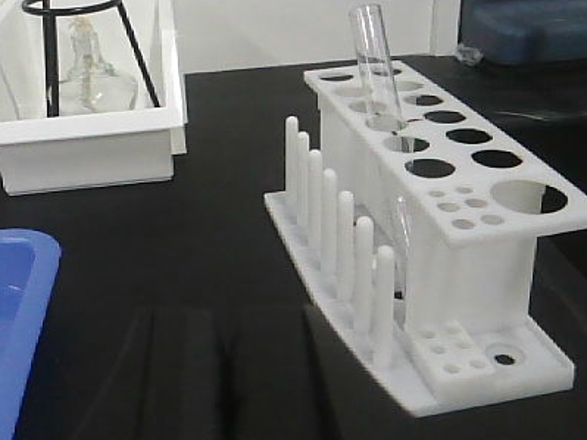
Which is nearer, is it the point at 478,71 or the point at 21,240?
the point at 21,240

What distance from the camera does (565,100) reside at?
69.0cm

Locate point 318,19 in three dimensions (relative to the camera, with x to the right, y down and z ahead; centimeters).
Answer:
(2.8, -22.1, 79.9)

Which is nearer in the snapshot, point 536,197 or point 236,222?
point 536,197

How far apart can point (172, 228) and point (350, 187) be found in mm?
140

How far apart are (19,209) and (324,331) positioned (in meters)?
0.47

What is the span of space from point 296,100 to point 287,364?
0.63 m

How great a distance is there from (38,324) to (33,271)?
5.0cm

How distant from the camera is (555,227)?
31.3 cm

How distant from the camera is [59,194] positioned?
0.55m

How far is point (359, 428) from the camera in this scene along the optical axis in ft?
0.28

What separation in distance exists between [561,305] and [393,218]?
0.378 ft

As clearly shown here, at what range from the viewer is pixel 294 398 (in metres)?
0.09

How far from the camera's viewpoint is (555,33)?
2.392 feet

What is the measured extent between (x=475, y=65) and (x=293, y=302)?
46.0 centimetres

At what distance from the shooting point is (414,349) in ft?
1.18

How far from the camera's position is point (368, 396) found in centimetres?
9.2

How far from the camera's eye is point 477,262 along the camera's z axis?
1.164ft

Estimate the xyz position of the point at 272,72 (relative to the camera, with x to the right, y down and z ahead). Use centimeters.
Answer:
(-2.2, -16.2, 79.6)

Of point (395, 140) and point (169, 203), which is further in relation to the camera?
point (169, 203)

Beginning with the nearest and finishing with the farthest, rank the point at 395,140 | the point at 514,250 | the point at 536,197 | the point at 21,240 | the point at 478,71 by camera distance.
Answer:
the point at 536,197, the point at 514,250, the point at 395,140, the point at 21,240, the point at 478,71

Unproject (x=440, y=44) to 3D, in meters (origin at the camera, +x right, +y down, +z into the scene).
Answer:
(0.164, -0.197, 0.824)

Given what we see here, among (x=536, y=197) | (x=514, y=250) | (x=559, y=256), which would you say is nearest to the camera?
(x=536, y=197)
